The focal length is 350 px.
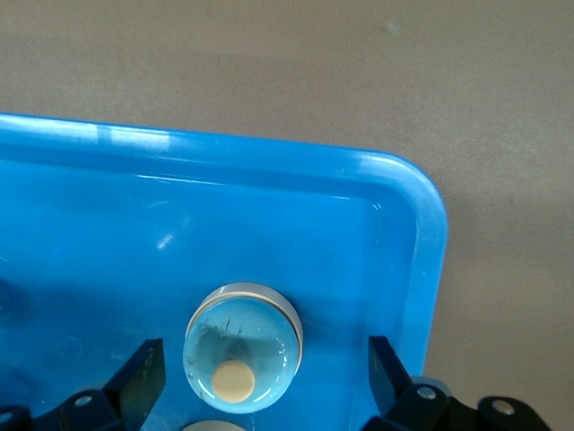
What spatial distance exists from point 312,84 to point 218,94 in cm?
4.9

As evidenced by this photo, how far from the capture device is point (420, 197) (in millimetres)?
152

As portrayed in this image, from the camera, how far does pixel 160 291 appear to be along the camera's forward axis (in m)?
0.20

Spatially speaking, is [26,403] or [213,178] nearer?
[213,178]

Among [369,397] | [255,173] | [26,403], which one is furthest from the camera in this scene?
[26,403]

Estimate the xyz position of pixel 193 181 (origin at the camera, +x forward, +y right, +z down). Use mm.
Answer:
(185, -51, -19)

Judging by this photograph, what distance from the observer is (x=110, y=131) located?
152 mm

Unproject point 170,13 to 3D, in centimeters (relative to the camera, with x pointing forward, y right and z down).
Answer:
(17.7, -6.1, -10.4)

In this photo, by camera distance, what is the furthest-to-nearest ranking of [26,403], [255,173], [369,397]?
[26,403] > [369,397] > [255,173]

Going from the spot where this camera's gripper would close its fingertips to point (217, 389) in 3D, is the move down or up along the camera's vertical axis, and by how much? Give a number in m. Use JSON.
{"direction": "down", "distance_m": 0.019}

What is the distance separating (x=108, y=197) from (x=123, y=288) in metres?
0.05

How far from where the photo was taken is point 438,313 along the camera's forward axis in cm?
19.2

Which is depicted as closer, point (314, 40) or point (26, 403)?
point (314, 40)

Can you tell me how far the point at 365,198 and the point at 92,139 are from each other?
0.13m

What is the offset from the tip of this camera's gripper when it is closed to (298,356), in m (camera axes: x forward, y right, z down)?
(0.014, 0.015, 0.012)

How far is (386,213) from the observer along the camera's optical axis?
0.581ft

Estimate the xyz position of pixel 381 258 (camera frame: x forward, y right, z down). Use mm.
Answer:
(183, 49, 22)

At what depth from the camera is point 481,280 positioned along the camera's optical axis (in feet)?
0.62

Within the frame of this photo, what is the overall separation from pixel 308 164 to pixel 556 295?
0.514ft

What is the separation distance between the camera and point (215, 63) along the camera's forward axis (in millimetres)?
179

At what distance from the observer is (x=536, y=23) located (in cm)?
16.8

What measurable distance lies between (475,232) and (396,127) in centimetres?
7.0

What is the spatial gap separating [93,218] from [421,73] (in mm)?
191

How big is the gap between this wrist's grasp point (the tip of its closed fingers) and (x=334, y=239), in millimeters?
63

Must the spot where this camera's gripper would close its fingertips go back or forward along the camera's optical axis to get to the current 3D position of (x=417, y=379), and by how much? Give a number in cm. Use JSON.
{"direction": "back", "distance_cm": 2.2}

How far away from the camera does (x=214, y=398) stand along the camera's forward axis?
0.16 m

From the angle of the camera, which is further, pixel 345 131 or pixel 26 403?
pixel 26 403
